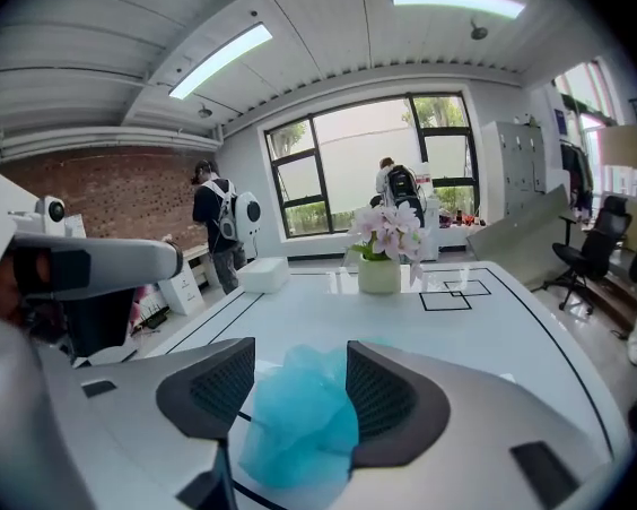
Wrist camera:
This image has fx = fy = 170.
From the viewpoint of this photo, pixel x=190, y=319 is 168.0 cm away.
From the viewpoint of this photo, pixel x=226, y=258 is 141.5 cm away.
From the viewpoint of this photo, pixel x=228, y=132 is 257.3 cm away.
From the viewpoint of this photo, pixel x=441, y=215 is 238.1 cm away.
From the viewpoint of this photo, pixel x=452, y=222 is 240.6 cm away.
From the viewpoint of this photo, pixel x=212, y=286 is 257.3 cm away.
